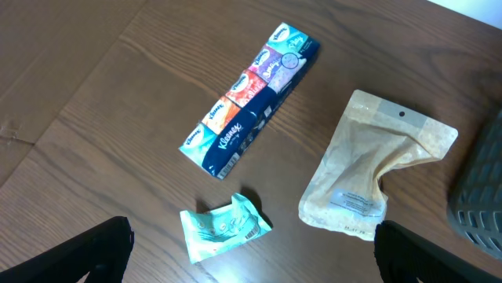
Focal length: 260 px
Quick check: width of the blue tissue pack at (267, 82)? I need it in inches.
=> 3.1
Along its longest axis, how long is the blue tissue pack at (267, 82)? I need it in inches.
=> 10.4
What is the distance between the camera and the blue tissue pack at (267, 82)? I need it in inches.
=> 15.2
How far off is the beige pouch from whoever took this picture? I need it in inches.
=> 14.6
